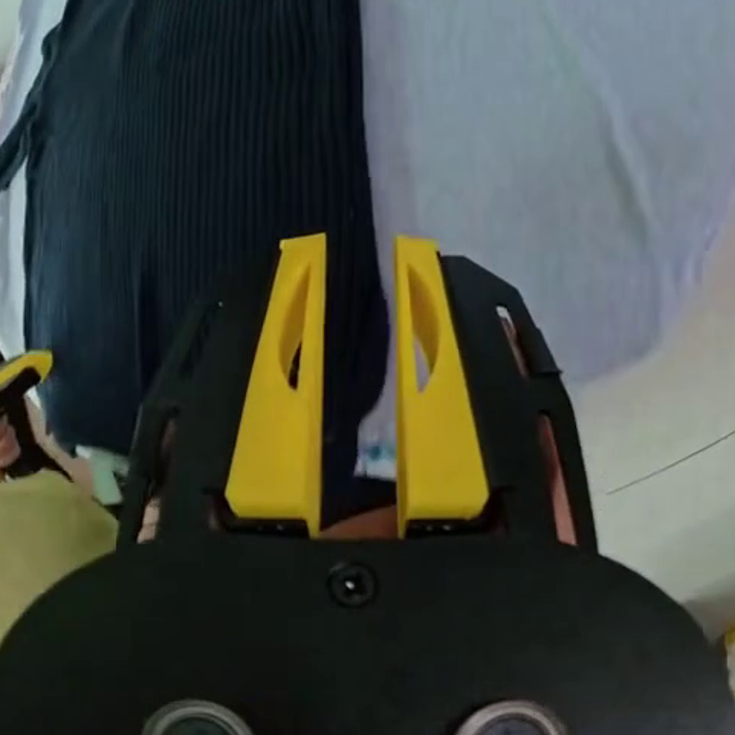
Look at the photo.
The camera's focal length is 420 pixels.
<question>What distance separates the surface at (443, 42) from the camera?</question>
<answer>Roughly 18 cm.</answer>
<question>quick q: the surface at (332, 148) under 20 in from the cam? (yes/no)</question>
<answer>Yes.</answer>
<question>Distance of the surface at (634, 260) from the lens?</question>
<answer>Roughly 16 cm.</answer>
